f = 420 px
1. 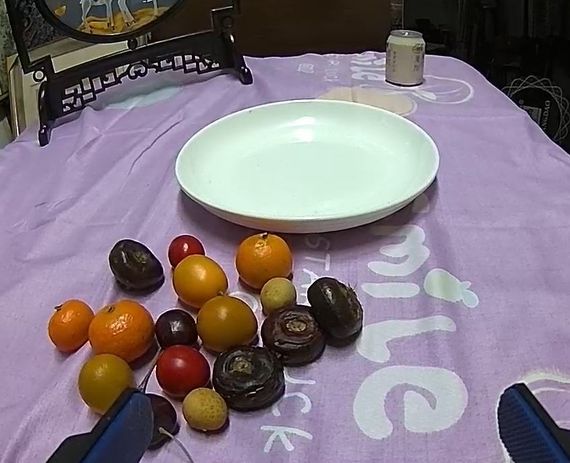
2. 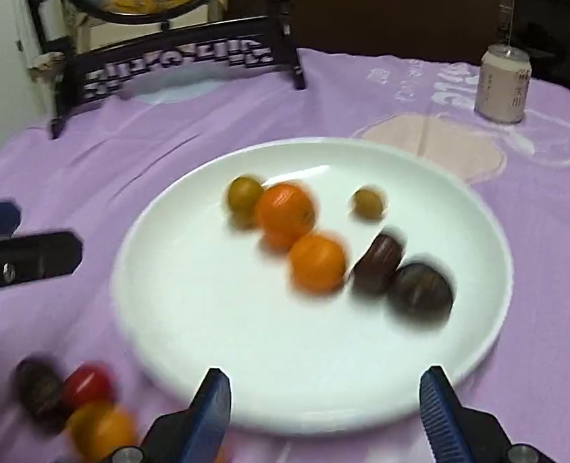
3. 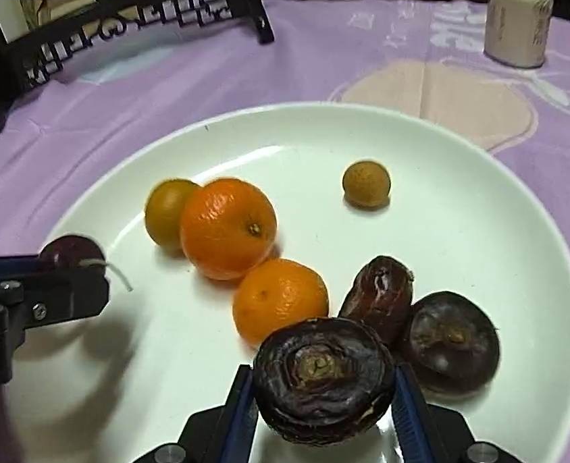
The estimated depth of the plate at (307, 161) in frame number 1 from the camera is 44 centimeters.
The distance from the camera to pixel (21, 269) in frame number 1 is 34 centimeters.
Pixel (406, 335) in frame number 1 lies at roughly 25 centimeters from the camera.
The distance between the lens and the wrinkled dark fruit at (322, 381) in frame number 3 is 10 centimeters.
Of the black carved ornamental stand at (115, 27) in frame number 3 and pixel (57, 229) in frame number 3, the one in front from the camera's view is pixel (57, 229) in frame number 3.
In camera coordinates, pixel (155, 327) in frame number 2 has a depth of 24 centimeters.
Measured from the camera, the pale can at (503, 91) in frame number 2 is 43 centimeters away.
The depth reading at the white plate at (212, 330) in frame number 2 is 25 centimeters.
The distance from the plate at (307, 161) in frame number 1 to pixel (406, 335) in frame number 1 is 24 centimeters.
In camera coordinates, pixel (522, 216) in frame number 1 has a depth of 34 centimeters.
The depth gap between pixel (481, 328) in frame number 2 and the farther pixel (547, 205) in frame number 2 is 11 centimeters.
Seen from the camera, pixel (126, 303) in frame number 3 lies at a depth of 20 centimeters.
